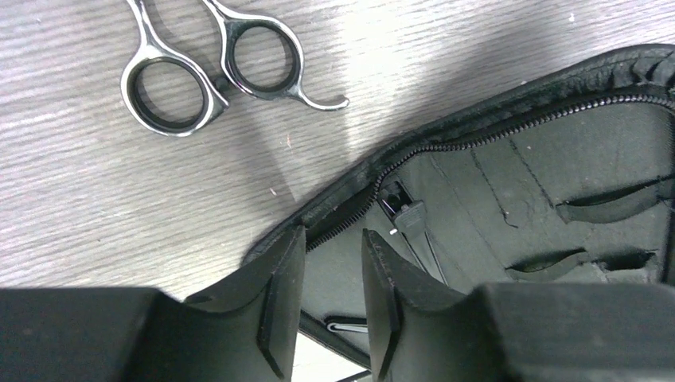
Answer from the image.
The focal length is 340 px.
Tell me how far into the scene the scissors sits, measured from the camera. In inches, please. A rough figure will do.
4 inches.
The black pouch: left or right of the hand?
Right.
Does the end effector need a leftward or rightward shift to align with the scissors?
Left.
